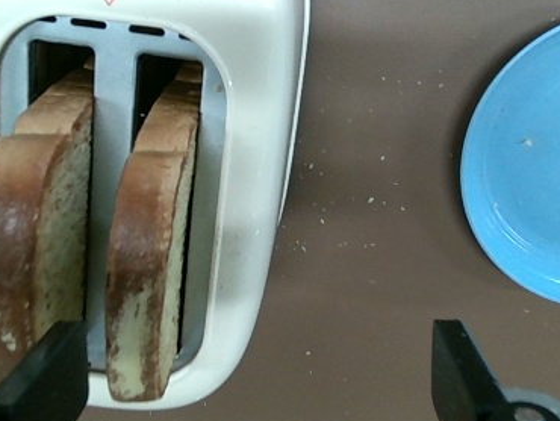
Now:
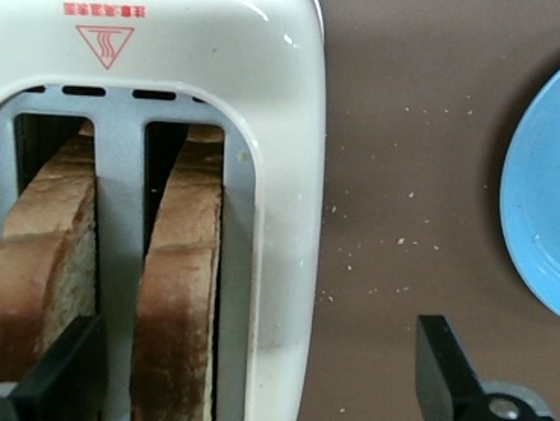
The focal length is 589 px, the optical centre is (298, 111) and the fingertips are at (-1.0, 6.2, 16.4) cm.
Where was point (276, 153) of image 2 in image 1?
[246, 86]
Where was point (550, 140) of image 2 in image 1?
[512, 115]
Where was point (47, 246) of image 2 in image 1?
[50, 141]
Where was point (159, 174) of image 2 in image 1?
[147, 101]
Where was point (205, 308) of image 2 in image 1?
[172, 198]
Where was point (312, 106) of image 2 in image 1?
[280, 50]
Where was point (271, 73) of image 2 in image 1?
[248, 18]
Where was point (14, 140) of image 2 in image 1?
[28, 62]
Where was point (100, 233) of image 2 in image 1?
[94, 147]
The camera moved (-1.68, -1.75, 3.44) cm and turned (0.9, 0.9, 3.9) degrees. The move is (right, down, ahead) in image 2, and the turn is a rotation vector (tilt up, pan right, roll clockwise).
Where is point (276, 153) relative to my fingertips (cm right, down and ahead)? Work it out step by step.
In image 1: (246, 86)
Lens distortion: small
Without the rotation = (246, 86) rotated by (-0.9, -0.9, -3.9) degrees = (235, 99)
Disparity in y = 99 - 153 = -54 px
Pixels from centre = 99 - 111 = -12 px
Depth = (focal length * move down - pixels from centre * move ahead) / disparity = (589 * (-1.75) - (-12) * 3.44) / (-54) = (-1030.75 - (-41.28)) / (-54) = -989.47 / (-54) = 18.3 cm
Right of the camera = (x - centre x) * depth / focal length = (276 - 298) * 18.3 / 589 = -0.7 cm
Down from the camera = (y - centre y) * depth / focal length = (153 - 111) * 18.3 / 589 = 1.3 cm
From the fingertips = (right, down, depth) - fingertips = (-0.7, 1.3, 18.3) - (-1.0, 6.2, 16.4) = (0.3, -4.9, 1.9) cm
Would closing now pinch that exact spot? no
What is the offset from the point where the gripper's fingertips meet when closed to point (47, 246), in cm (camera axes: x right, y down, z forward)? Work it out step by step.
In image 1: (50, 141)
Lens distortion: small
Without the rotation = (50, 141) rotated by (-0.9, -0.9, -3.9) degrees = (42, 168)
Disparity in y = 168 - 246 = -78 px
Pixels from centre = 168 - 111 = 57 px
Depth = (focal length * move down - pixels from centre * move ahead) / disparity = (589 * (-1.75) - 57 * 3.44) / (-78) = (-1030.75 - 196.08) / (-78) = -1226.83 / (-78) = 15.7 cm
Right of the camera = (x - centre x) * depth / focal length = (47 - 298) * 15.7 / 589 = -6.7 cm
Down from the camera = (y - centre y) * depth / focal length = (246 - 111) * 15.7 / 589 = 3.6 cm
From the fingertips = (right, down, depth) - fingertips = (-6.7, 3.6, 15.7) - (-1.0, 6.2, 16.4) = (-5.7, -2.6, -0.7) cm
Would closing now pinch that exact spot? no
